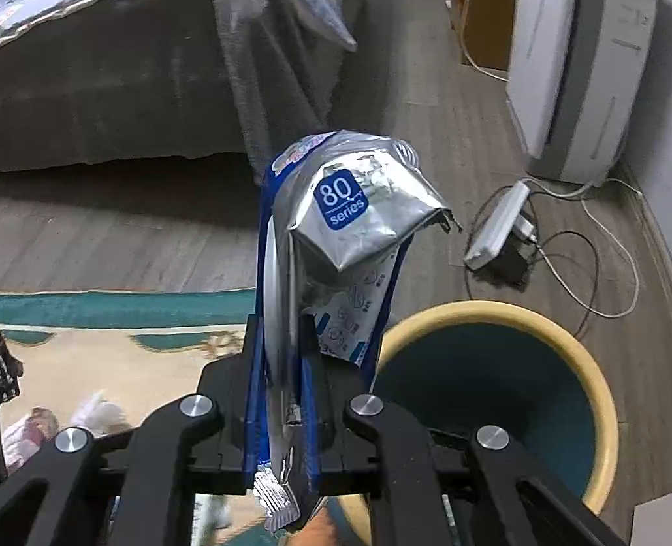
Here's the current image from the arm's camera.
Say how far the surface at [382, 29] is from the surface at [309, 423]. Around 1865mm, point to point.
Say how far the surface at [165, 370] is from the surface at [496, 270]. Around 587mm, point to point.
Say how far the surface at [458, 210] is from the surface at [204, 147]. Around 541mm, point to point.
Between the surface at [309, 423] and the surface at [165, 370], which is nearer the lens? The surface at [309, 423], it seems.
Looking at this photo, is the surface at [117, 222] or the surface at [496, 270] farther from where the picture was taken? It's the surface at [117, 222].
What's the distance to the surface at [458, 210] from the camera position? Looks like 826mm.
